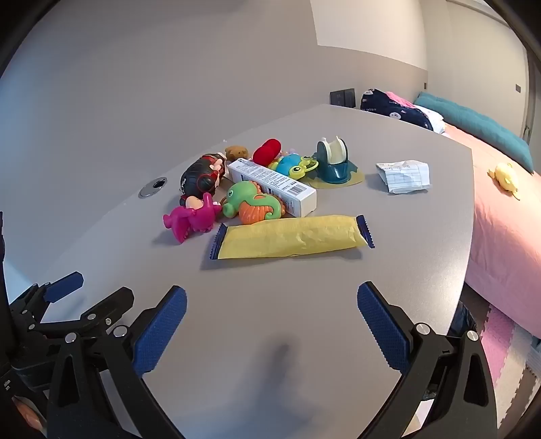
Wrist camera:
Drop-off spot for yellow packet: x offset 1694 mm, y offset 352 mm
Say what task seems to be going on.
Picking up or sorting tabletop items

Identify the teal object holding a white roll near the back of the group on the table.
It is a tape dispenser.

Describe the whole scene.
A robot gripper with two blue-padded fingers reaches over a gray table holding a cluster of small colorful toys, a tape dispenser, a long box and a yellow packet. A folded white item lies apart from the group on the right. Behind the table is a bed with pink bedding and a teal cushion or roll.

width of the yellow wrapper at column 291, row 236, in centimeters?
~3.6 centimeters

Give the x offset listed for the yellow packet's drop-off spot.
1694 mm

